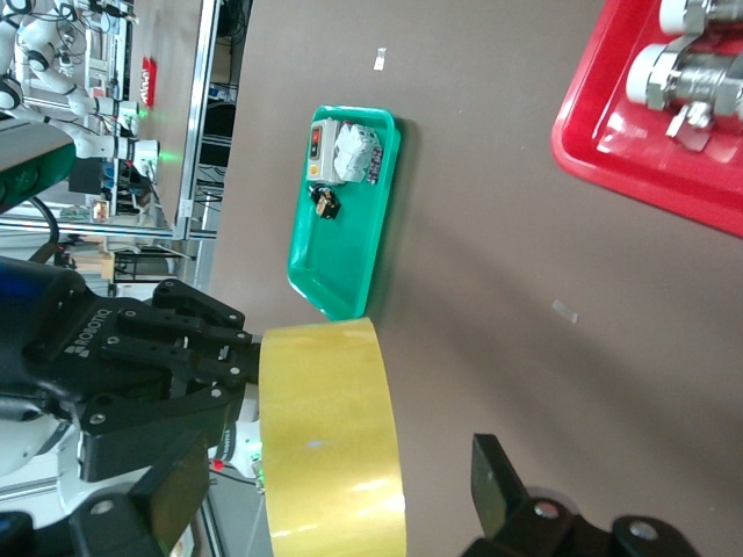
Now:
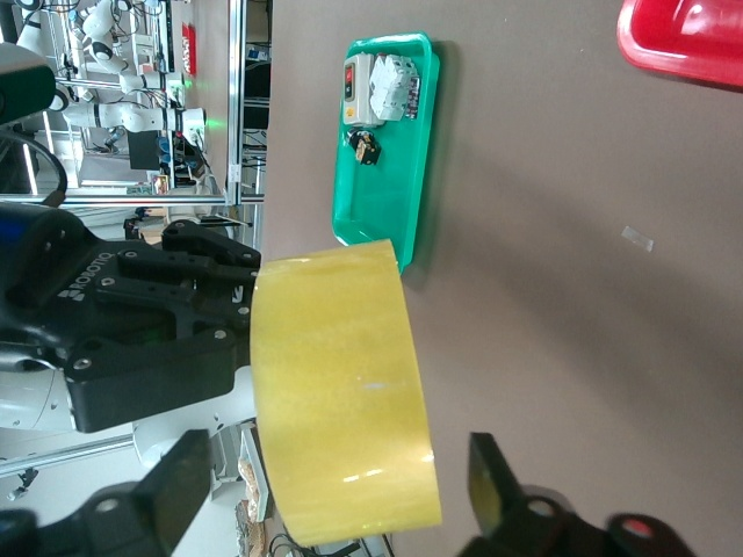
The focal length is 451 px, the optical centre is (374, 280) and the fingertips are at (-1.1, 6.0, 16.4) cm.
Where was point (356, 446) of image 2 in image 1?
[343, 497]
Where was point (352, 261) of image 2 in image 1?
[342, 340]
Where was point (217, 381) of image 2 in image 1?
[211, 435]
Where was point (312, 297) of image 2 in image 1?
[310, 369]
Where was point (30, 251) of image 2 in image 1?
[47, 311]
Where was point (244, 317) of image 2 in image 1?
[235, 377]
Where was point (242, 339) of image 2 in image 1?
[233, 397]
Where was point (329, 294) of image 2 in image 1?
[323, 365]
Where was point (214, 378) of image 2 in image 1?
[209, 433]
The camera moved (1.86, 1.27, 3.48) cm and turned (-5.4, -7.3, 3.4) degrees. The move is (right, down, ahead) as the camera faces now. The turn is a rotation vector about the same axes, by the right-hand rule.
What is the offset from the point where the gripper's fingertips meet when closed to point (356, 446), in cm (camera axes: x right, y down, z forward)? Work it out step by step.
In image 1: (343, 497)
Lens distortion: small
Corrected for the turn = (343, 497) rotated by (5.4, 7.3, -3.4) degrees = (412, 447)
Parallax in x = 412 − 356 = 56 px
Pixels from centre = 412 − 374 = 38 px
Depth = (focal length × move right − pixels from centre × move ahead) ÷ parallax = (451 × 1.86 − 38 × 3.48) ÷ 56 = (838.86 − 132.24) ÷ 56 = 706.62 ÷ 56 = 12.6 cm
Right of the camera = (x − centre x) × depth ÷ focal length = (356 − 374) × 12.6 ÷ 451 = -0.5 cm
Down from the camera = (y − centre y) × depth ÷ focal length = (446 − 280) × 12.6 ÷ 451 = 4.6 cm
Offset = (right, down, depth) − fingertips = (-0.5, 4.6, 12.6) − (-1.1, 6.0, 16.4) = (0.6, -1.4, -3.8) cm
Would closing now pinch that exact spot? maybe
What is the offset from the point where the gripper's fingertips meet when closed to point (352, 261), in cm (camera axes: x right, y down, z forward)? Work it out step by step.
In image 1: (342, 340)
Lens distortion: small
Corrected for the turn = (342, 340) rotated by (5.4, 7.3, -3.4) degrees = (402, 297)
Parallax in x = 402 − 352 = 50 px
Pixels from centre = 402 − 374 = 28 px
Depth = (focal length × move right − pixels from centre × move ahead) ÷ parallax = (451 × 1.86 − 28 × 3.48) ÷ 50 = (838.86 − 97.44) ÷ 50 = 741.42 ÷ 50 = 14.8 cm
Right of the camera = (x − centre x) × depth ÷ focal length = (352 − 374) × 14.8 ÷ 451 = -0.7 cm
Down from the camera = (y − centre y) × depth ÷ focal length = (261 − 280) × 14.8 ÷ 451 = -0.6 cm
Offset = (right, down, depth) − fingertips = (-0.7, -0.6, 14.8) − (-1.1, 6.0, 16.4) = (0.4, -6.6, -1.6) cm
Would closing now pinch that exact spot? no
